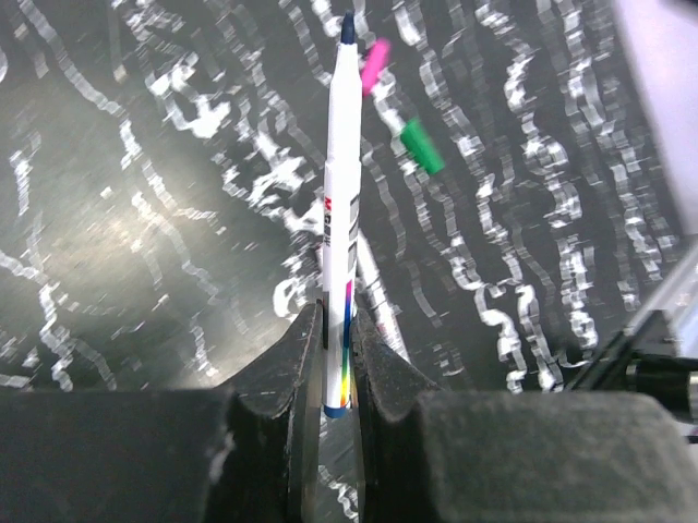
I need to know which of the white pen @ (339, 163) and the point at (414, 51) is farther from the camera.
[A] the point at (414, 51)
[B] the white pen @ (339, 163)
A
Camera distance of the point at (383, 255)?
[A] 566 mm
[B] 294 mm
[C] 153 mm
B
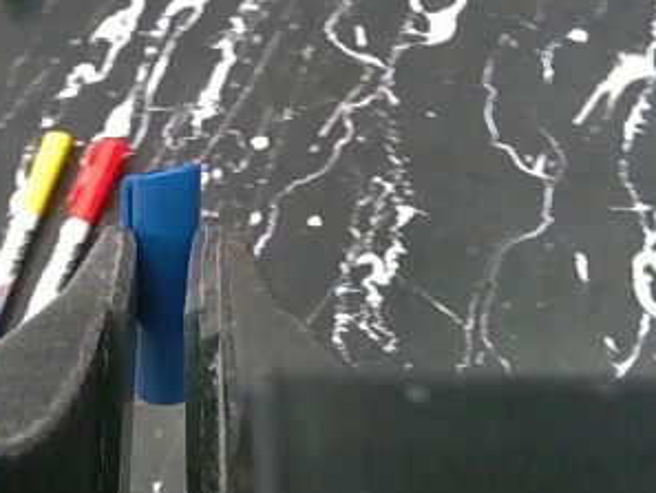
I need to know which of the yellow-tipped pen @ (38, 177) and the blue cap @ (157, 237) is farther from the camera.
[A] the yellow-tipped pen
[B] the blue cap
A
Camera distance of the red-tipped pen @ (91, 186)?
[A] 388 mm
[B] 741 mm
A
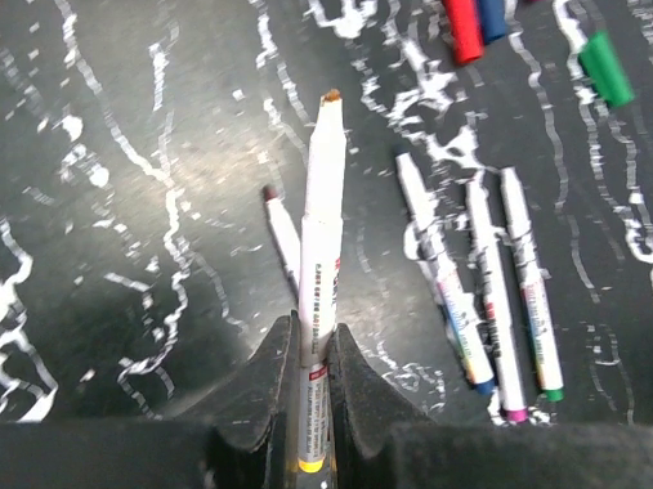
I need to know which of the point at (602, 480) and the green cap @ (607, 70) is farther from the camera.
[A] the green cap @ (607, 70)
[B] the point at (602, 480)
A
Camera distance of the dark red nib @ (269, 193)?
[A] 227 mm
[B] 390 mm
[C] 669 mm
A
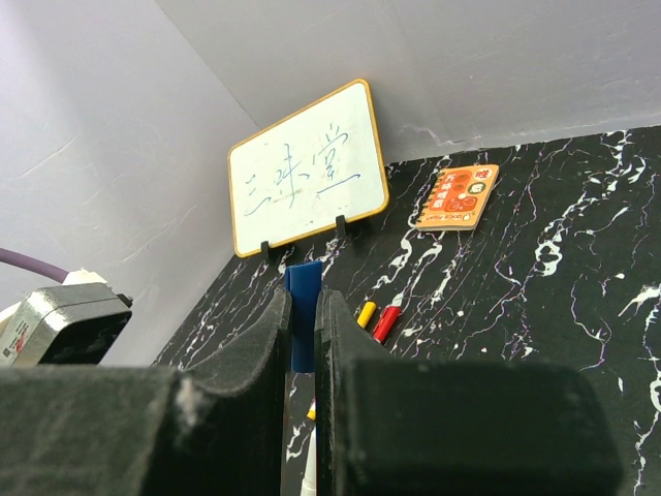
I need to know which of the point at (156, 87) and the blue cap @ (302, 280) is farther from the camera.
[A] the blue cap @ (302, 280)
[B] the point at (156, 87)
B
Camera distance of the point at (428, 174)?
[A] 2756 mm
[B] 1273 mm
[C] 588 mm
C
